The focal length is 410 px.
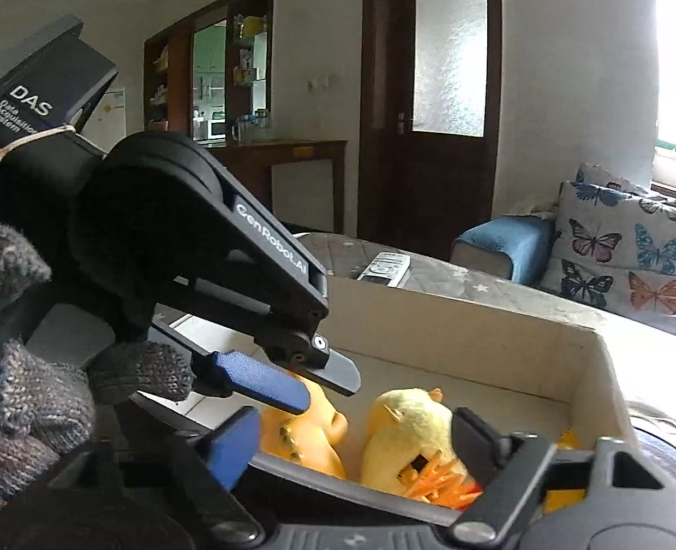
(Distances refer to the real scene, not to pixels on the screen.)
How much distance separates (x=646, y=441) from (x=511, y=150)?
6.083ft

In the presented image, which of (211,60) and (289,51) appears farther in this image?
(211,60)

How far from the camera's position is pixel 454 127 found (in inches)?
90.59

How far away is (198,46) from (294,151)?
2.68 meters

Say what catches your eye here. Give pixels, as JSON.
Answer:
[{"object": "grey knitted glove", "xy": [41, 400]}]

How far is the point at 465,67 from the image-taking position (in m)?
2.15

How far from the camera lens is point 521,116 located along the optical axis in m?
1.73

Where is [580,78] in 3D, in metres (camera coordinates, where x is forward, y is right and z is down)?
(1.498, 1.115, -0.960)

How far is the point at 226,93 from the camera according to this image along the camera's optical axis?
3.21 meters

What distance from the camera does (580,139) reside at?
157.1 cm

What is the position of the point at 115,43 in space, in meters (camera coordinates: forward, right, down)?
(3.441, -2.440, -2.607)

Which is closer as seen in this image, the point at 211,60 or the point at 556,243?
the point at 556,243

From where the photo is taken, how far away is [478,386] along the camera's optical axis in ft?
1.00

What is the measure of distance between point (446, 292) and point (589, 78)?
1.71 metres

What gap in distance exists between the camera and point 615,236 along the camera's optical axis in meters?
1.26

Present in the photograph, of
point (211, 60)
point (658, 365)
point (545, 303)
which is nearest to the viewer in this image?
point (658, 365)

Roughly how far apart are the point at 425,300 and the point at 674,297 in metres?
1.37

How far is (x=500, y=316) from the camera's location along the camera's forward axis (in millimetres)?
293
